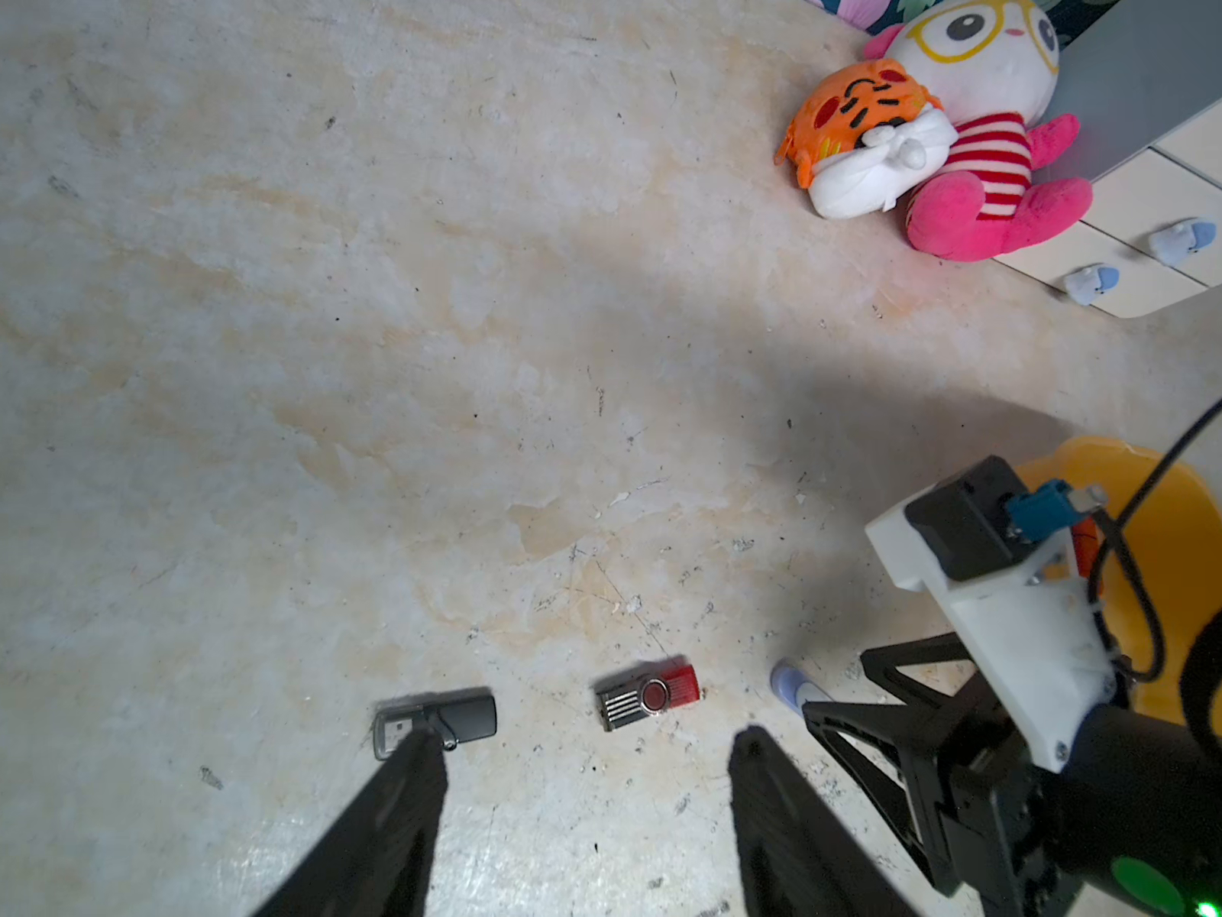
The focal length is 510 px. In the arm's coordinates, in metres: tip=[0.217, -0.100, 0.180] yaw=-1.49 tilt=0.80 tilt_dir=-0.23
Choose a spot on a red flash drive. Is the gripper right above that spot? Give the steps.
Red flash drive: pixel (650, 698)
Where the gripper would land: (496, 668)
Gap right in the picture ≈ 0.077 m
Gap up in the picture ≈ -0.015 m
Picture right, in the arm's axes = (cos(yaw), sin(yaw)) = (cos(-1.49), sin(-1.49)) = (0.081, -0.997)
Picture up, in the arm's axes = (-sin(yaw), cos(yaw)) = (0.997, 0.081)
Move = gap right × picture right + gap up × picture up = 0.077 × (0.081, -0.997) + (-0.015) × (0.997, 0.081) = (-0.009, -0.078) m
Goal = tip + move = (0.217, -0.100) + (-0.009, -0.078) = (0.208, -0.178) m
Distance to move = √((-0.009)² + (-0.078)²) = 0.079 m
Lined up (within 0.02 m)? 0.079 ≥ 0.02, so no
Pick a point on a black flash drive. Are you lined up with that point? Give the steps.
Black flash drive: pixel (453, 718)
Where the gripper would land: (496, 668)
Gap right in the picture ≈ -0.019 m
Gap up in the picture ≈ -0.020 m
Picture right, in the arm's axes = (cos(yaw), sin(yaw)) = (cos(-1.49), sin(-1.49)) = (0.081, -0.997)
Picture up, in the arm's axes = (-sin(yaw), cos(yaw)) = (0.997, 0.081)
Move = gap right × picture right + gap up × picture up = -0.019 × (0.081, -0.997) + (-0.020) × (0.997, 0.081) = (-0.021, 0.017) m
Goal = tip + move = (0.217, -0.100) + (-0.021, 0.017) = (0.196, -0.083) m
Distance to move = √((-0.021)² + 0.017²) = 0.027 m
Lined up (within 0.02 m)? 0.027 ≥ 0.02, so no
